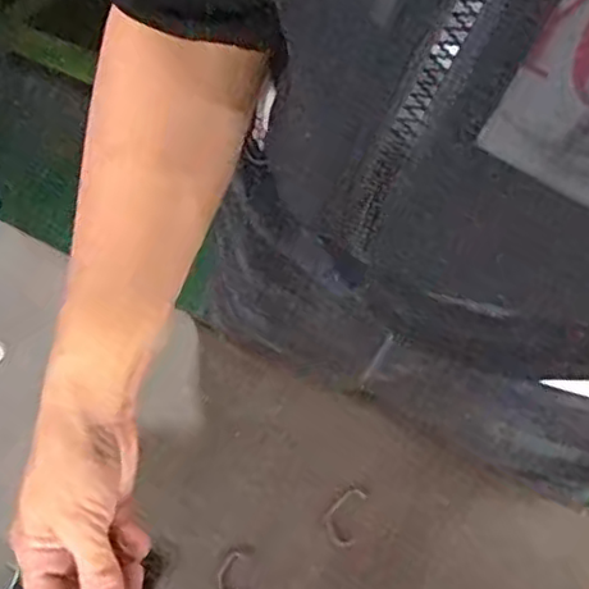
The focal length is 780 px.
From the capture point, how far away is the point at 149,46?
1.116 ft

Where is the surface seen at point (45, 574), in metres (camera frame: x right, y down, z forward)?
(-0.123, 0.137, 0.372)

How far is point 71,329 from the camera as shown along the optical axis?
0.371 meters

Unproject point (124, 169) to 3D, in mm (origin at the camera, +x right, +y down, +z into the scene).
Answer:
(-80, -58, 356)

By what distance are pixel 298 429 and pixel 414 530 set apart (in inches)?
3.90

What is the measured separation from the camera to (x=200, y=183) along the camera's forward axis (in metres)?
0.374

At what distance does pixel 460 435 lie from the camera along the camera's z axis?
0.464m

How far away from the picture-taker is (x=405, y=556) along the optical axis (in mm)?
511

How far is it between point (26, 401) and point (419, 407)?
10.54 inches

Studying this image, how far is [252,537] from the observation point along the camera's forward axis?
504 mm

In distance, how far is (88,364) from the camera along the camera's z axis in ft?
1.222

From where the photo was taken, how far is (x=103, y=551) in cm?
36.9

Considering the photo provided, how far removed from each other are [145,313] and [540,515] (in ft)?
1.005

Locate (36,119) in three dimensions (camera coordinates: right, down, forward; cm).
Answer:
(-69.5, -46.7, 200.8)

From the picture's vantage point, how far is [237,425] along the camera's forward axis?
0.553 m

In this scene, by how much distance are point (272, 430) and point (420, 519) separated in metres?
0.112

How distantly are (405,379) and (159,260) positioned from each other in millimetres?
156
